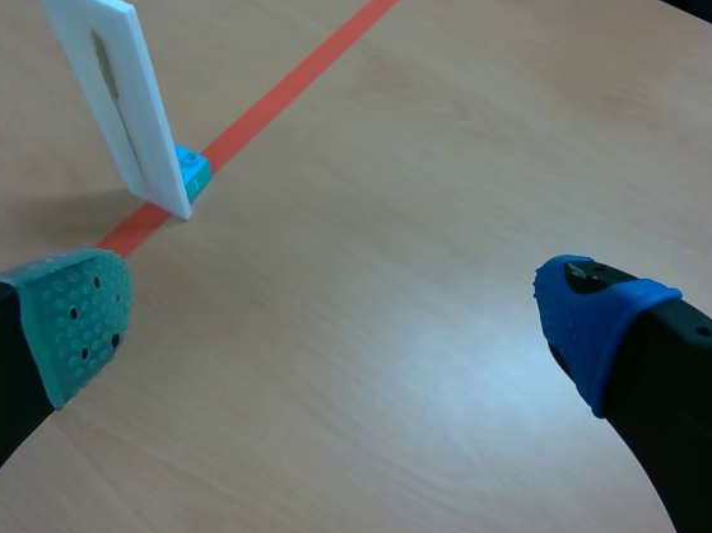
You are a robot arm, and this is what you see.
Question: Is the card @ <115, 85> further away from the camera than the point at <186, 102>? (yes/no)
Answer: no

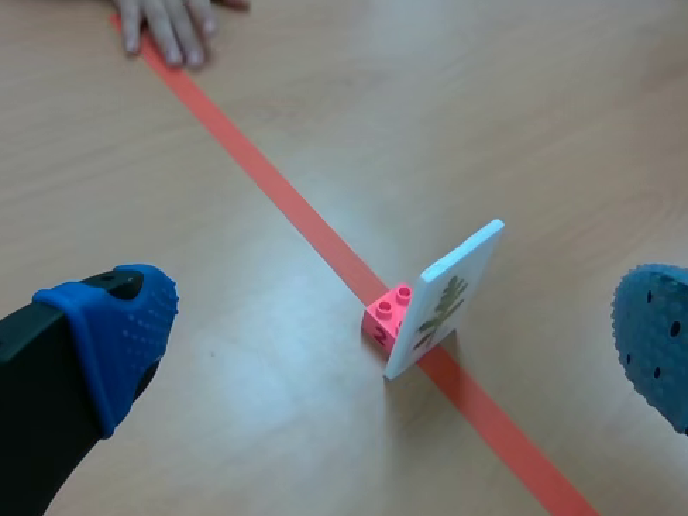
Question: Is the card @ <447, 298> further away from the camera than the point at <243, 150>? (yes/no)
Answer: no

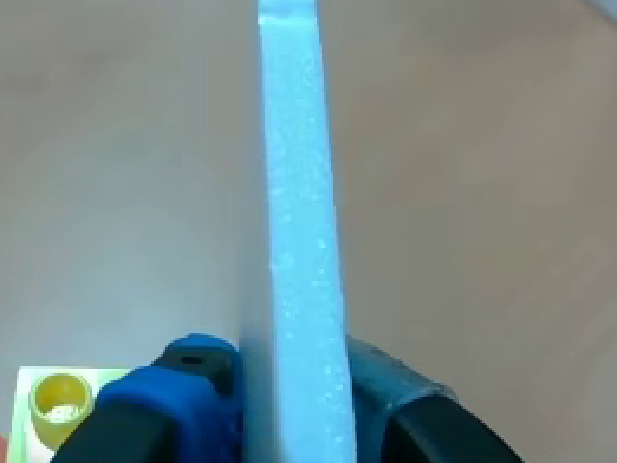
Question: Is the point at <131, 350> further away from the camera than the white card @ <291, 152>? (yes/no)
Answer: yes

